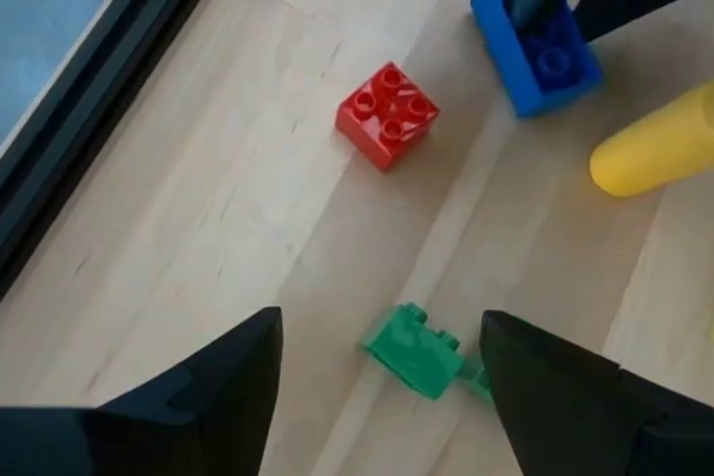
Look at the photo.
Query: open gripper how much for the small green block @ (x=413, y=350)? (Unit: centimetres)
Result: 2.2 centimetres
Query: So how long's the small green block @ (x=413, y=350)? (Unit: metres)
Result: 0.032 metres
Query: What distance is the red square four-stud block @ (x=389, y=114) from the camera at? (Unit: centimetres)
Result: 19.2 centimetres
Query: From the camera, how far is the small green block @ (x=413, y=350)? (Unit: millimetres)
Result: 164 millimetres
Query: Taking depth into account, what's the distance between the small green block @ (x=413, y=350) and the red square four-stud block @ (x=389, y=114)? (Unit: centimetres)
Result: 9.9 centimetres
